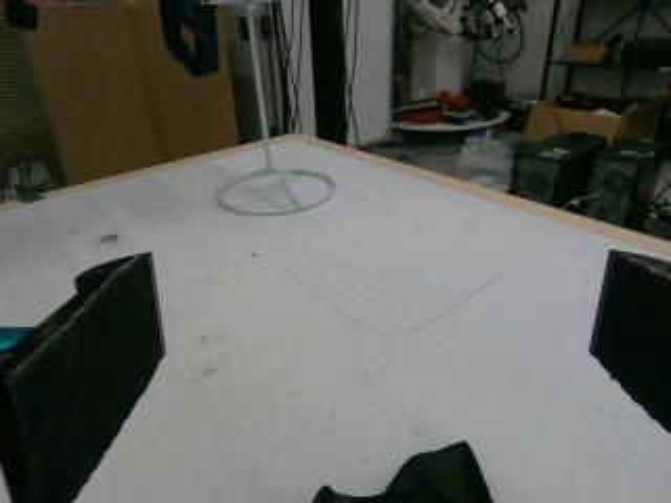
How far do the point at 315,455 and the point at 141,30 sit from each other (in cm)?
196.7

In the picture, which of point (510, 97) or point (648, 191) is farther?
point (510, 97)

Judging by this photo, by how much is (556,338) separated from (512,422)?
8.1 cm

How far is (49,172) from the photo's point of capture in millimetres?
2077

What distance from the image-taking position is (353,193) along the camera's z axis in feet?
1.723

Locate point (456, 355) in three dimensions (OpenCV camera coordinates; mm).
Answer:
(73, 63, 279)

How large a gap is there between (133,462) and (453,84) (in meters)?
3.518

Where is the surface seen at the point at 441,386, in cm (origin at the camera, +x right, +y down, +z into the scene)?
(5.9, 7.6, 25.6)

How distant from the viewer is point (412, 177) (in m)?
0.566

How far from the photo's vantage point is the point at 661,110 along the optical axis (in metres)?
2.406

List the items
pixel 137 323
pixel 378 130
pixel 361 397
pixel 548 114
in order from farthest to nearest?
pixel 378 130
pixel 548 114
pixel 361 397
pixel 137 323

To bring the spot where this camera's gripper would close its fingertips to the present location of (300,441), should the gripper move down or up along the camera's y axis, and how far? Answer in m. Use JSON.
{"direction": "down", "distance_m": 0.087}

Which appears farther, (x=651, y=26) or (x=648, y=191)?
(x=651, y=26)

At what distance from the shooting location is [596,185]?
164.8 cm

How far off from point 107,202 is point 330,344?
383 millimetres

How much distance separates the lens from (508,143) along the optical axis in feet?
9.382

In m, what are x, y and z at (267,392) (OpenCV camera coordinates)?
(-0.039, 0.080, 0.257)

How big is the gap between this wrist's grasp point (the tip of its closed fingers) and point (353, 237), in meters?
0.312

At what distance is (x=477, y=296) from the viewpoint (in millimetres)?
333

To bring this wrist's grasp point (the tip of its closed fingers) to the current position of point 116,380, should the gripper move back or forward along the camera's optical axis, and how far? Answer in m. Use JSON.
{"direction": "back", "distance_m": 0.041}

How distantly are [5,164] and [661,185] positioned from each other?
3.013 m

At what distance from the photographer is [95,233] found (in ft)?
1.508

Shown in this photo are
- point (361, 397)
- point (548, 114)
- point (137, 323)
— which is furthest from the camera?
point (548, 114)

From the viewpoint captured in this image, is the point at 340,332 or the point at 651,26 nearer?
the point at 340,332

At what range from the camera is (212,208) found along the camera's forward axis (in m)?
0.506

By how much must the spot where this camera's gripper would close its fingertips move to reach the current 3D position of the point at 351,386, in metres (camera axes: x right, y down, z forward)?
(0.002, 0.069, 0.146)

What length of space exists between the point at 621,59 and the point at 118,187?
3016 mm
